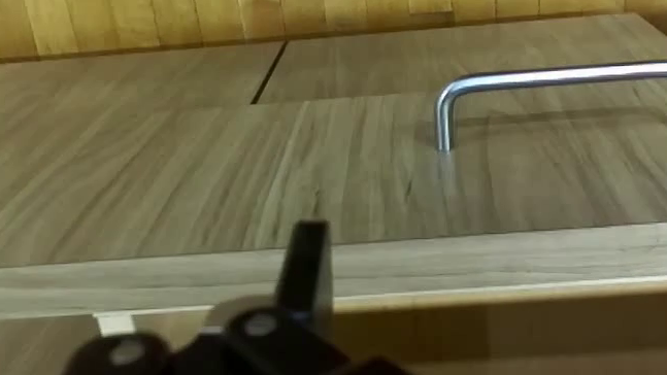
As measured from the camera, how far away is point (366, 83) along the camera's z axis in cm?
73.5

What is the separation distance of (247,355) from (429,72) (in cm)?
66.4

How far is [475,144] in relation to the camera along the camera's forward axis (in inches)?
13.98

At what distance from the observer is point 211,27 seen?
1.021m

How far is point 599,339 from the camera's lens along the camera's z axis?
37.3 centimetres

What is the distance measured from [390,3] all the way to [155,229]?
729mm

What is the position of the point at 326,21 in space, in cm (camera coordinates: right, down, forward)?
(-0.9, -22.1, 100.0)

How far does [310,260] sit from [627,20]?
824mm

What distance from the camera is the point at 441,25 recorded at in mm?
987

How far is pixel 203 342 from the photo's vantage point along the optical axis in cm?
12.1

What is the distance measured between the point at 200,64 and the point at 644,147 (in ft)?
2.058

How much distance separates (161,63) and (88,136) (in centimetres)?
23.6

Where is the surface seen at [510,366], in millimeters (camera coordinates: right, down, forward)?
(89, 89, 374)

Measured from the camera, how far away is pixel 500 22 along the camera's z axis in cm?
97.7

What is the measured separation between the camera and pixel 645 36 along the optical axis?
0.790 meters

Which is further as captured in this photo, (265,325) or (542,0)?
(542,0)

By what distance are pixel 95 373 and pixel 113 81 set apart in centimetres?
77.1

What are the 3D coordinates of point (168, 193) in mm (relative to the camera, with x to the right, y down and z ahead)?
(-73, 2, 345)

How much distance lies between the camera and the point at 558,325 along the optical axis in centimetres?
37.4
